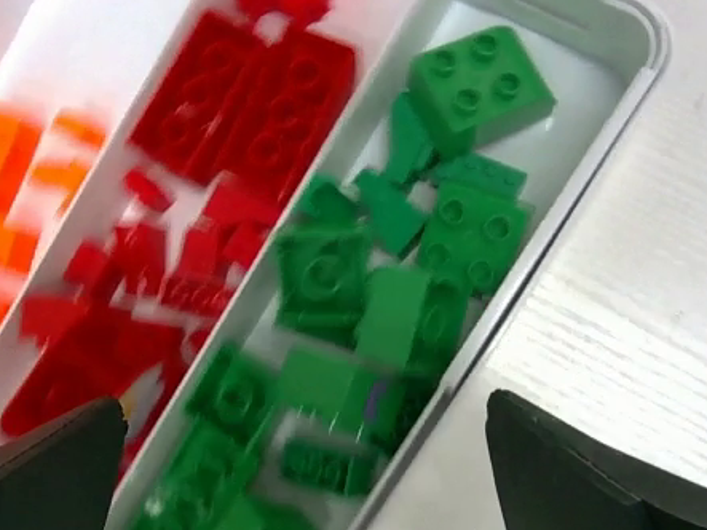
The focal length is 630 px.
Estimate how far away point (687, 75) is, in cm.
23.3
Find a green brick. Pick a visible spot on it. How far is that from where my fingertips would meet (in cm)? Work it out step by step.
Where the fingertips would meet: pixel (303, 408), depth ~ 14.9 cm
Green brick: pixel (476, 87), depth ~ 20.9 cm
Ahead = object depth - fingertip depth = 20.9 - 14.9 = 6.0 cm
Right of the fingertips ~ 5.5 cm
Down from the fingertips ~ -9.9 cm
Distance = sqrt(ahead**2 + right**2 + down**2) = sqrt(6.0**2 + 5.5**2 + (-9.9)**2) = 12.8 cm
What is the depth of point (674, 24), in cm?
23.5
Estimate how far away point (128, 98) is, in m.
0.280
